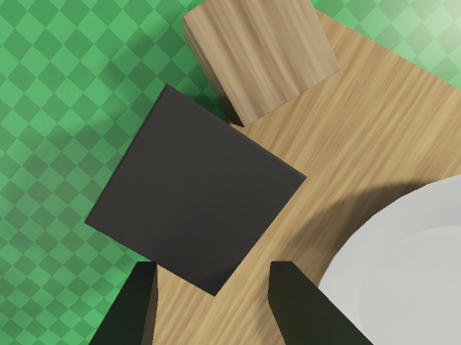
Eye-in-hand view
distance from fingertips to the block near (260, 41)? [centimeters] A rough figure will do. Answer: 9
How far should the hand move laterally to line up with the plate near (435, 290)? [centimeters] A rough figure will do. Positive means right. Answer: 13
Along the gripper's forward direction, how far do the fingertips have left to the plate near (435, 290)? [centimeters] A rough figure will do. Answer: 5
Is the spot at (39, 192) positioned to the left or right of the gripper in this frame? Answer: left
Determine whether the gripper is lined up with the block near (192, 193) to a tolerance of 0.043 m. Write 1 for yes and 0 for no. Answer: 1
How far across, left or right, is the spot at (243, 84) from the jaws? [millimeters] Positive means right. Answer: 13
